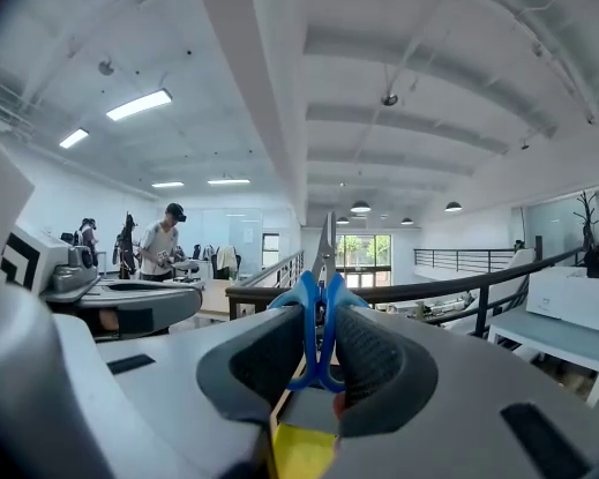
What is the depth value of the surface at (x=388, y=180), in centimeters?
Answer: I'd estimate 509.2 cm.
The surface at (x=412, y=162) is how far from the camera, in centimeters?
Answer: 382.7 cm or so.
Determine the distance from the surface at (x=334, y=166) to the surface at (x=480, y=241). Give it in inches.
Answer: approx 201.4 in
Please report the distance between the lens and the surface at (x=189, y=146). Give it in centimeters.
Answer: Depth: 391.2 cm.
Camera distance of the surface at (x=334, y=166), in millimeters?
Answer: Roughly 4622 mm from the viewpoint.
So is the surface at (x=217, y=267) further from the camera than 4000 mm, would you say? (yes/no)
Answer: no
